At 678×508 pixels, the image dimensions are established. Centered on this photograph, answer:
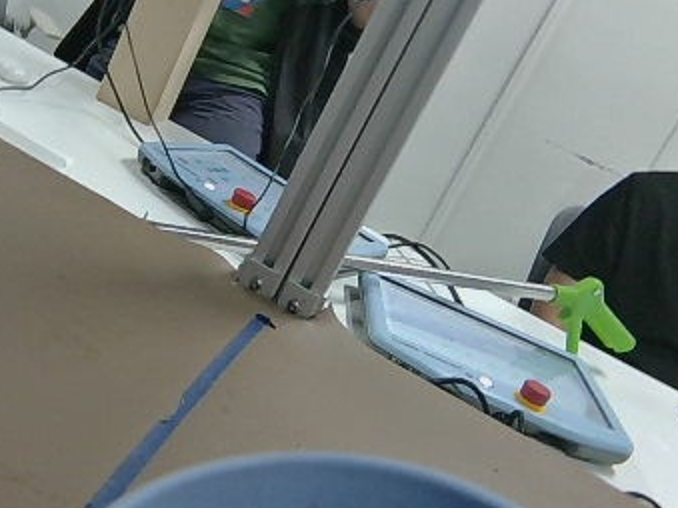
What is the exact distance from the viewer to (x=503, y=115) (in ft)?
8.172

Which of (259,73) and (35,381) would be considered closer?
(35,381)

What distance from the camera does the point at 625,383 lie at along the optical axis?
4.259 feet

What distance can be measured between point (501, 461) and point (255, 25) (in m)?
1.105

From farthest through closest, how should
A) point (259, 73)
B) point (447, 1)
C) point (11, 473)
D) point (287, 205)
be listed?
point (259, 73), point (287, 205), point (447, 1), point (11, 473)

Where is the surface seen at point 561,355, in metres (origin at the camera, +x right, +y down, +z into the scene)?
(0.262, 0.119, 1.156)

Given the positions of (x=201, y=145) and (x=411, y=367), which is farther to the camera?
(x=201, y=145)

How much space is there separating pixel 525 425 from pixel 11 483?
65.1 cm

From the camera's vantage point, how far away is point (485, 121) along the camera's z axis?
250.5cm

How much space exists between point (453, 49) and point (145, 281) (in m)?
0.260

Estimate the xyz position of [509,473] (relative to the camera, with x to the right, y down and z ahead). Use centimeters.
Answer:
(11.0, 14.3, 64.1)

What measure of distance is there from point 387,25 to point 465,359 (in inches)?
18.61

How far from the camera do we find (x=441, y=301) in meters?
1.133

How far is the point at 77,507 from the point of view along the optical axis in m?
0.397

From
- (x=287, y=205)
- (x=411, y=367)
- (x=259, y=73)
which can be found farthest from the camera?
(x=259, y=73)

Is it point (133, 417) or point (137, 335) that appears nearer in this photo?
point (133, 417)

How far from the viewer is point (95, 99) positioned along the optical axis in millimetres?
1319

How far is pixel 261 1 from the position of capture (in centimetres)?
158.0

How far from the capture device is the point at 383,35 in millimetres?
626

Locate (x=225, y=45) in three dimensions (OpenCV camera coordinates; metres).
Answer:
(-0.196, -0.362, 1.573)

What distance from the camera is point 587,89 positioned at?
2.451m

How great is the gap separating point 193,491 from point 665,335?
147.6 cm

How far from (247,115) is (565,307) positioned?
2.120ft
